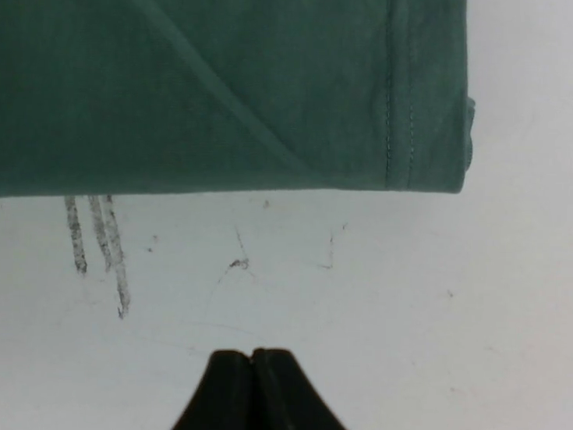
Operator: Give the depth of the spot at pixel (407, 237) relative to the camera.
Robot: Around 24.9 cm.
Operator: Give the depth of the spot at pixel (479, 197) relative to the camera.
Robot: Around 24.5 cm.
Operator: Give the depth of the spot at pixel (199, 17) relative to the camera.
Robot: Around 24.0 cm.
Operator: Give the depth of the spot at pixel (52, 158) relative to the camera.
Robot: Around 25.0 cm.
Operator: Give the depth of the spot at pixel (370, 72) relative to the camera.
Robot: Around 24.0 cm.
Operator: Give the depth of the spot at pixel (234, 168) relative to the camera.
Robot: Around 24.7 cm.
